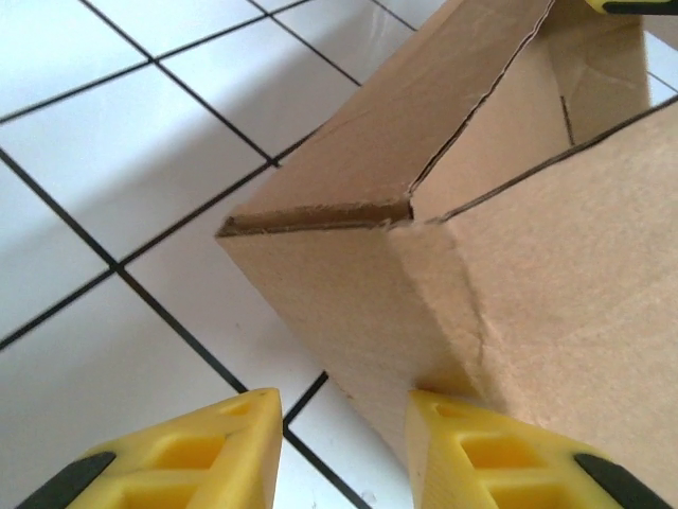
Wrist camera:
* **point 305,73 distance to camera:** 28.3 centimeters
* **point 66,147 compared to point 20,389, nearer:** Point 20,389
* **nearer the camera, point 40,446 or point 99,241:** Point 40,446
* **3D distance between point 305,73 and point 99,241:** 17.4 centimeters
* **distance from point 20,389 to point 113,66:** 18.3 centimeters
